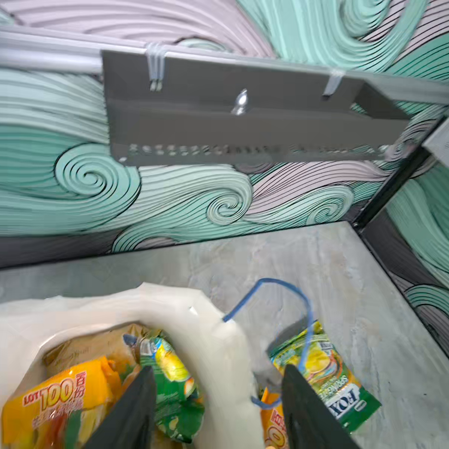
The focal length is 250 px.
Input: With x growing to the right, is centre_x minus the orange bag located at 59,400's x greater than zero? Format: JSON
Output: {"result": "yes"}
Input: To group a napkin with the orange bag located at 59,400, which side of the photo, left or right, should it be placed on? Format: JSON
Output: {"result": "left"}
